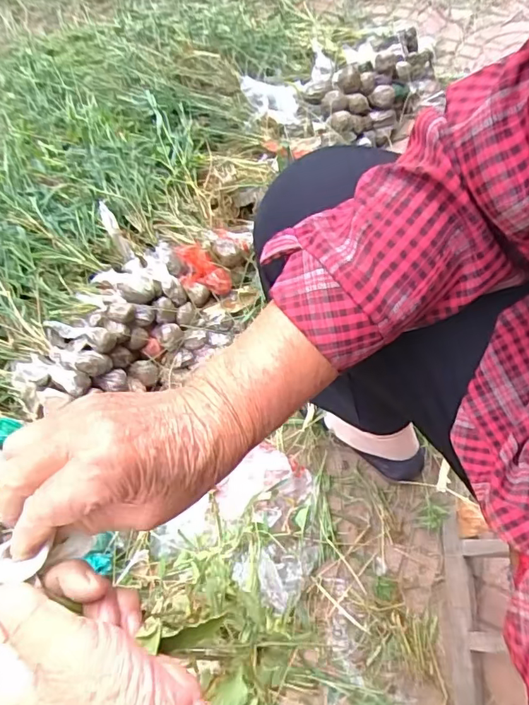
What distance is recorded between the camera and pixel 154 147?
95.1 centimetres

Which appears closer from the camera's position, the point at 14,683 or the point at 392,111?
the point at 14,683

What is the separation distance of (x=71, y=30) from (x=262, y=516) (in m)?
1.569

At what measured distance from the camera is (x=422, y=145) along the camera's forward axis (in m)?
0.302

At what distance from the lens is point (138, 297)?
2.477 ft

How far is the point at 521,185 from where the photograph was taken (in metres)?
0.253

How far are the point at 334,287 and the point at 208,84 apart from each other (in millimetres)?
912

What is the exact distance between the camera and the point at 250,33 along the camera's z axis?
3.811 ft

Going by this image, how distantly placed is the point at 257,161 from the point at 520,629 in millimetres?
803

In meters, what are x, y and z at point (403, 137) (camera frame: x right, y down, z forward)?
(0.303, -0.470, 1.091)

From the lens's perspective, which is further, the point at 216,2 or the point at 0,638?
the point at 216,2

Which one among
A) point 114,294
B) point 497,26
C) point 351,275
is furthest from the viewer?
point 497,26

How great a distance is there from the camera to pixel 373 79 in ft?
3.286

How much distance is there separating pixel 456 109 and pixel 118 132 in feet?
2.787

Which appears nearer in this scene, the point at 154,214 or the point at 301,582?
the point at 301,582

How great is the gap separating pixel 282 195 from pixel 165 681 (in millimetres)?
337

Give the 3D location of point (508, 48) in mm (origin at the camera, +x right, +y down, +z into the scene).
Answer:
(622, -775, 1271)

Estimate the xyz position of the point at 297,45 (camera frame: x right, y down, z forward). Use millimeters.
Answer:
(72, -672, 1090)

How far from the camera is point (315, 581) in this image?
26.66 inches

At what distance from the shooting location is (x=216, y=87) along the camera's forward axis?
101.7cm

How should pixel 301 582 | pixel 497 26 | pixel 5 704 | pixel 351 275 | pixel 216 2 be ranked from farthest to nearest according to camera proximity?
pixel 216 2
pixel 497 26
pixel 301 582
pixel 351 275
pixel 5 704

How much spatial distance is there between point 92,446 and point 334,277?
163 mm

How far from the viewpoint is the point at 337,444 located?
0.748 metres
